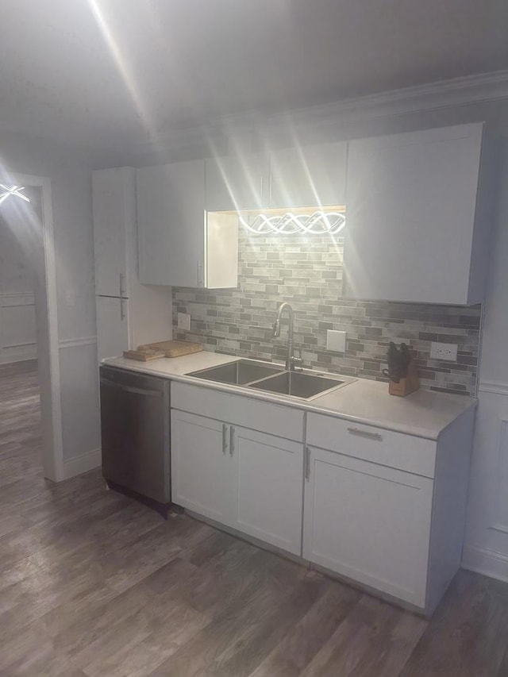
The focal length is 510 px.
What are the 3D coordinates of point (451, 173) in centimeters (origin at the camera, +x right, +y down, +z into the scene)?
(83, -69, 212)

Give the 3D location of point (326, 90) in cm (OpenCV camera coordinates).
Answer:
(36, -122, 249)

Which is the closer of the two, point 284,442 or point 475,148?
point 475,148

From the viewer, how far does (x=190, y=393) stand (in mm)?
2779

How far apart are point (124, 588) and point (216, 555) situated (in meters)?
0.49

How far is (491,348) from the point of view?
2393mm

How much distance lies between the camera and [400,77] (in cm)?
229

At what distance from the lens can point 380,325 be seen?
2.69 meters

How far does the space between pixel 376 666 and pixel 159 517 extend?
4.87 feet

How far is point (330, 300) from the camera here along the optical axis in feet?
9.40

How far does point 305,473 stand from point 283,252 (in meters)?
1.31

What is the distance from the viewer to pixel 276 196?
262cm

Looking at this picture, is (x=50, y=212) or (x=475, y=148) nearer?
(x=475, y=148)

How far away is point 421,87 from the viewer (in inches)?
94.0

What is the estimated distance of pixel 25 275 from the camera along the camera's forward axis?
7.10 metres

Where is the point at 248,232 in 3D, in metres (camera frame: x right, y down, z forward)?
(-0.03, -0.65, 3.13)

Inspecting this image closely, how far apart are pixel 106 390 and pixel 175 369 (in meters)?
0.53

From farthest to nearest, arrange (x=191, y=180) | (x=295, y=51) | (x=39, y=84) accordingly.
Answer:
(x=191, y=180), (x=39, y=84), (x=295, y=51)

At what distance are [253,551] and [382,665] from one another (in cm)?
89

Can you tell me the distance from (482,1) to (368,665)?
93.1 inches

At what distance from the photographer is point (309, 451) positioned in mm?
2365

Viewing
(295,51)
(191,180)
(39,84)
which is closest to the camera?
(295,51)

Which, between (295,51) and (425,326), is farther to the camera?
(425,326)
